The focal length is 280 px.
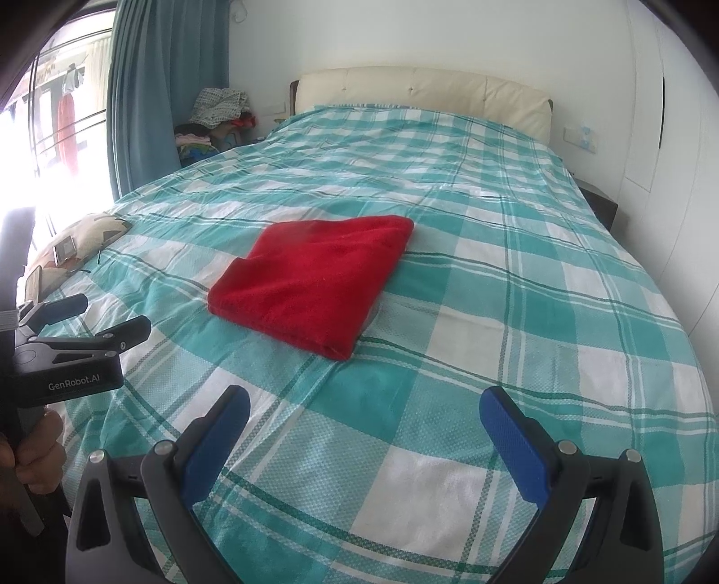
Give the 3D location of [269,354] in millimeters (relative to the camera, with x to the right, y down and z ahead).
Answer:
(-88, 44, 248)

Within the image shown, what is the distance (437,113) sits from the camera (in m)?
1.114

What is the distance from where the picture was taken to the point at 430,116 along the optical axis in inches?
44.18

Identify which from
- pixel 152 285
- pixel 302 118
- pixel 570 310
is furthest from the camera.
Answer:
pixel 302 118

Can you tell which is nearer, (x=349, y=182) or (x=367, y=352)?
(x=367, y=352)

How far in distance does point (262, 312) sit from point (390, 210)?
1.043 ft

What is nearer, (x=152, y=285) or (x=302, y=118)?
(x=152, y=285)

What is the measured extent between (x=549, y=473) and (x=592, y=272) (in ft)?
1.413

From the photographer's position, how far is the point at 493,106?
3.580 feet

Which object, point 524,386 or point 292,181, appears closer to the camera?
point 524,386

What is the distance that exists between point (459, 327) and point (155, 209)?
0.857 m

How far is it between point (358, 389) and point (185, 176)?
1.138m

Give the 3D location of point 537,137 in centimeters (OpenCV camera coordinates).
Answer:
(96.2, -93.9, 108.0)

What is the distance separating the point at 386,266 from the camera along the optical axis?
1.042ft

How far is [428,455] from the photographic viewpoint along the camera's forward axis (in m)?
0.174

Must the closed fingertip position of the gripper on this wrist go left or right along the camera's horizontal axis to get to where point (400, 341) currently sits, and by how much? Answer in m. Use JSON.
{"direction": "right", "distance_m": 0.035}

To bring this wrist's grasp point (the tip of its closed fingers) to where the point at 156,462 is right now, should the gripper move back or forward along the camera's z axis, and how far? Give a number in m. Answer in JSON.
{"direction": "back", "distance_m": 0.075}

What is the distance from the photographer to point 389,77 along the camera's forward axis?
1199 mm

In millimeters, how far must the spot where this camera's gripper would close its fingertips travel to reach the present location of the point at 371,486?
89

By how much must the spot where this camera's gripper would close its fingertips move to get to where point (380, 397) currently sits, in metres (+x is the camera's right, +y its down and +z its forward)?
(0.013, 0.036, 0.084)

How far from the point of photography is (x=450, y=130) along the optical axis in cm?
111.1

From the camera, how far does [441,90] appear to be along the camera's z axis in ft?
3.743

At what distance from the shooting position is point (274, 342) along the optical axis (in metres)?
0.261

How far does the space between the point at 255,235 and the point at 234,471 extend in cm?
36.5

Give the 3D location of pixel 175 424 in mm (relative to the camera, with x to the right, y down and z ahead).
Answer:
(-163, 102, 183)

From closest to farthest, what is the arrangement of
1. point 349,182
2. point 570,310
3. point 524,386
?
point 524,386, point 570,310, point 349,182

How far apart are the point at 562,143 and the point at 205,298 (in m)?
1.951
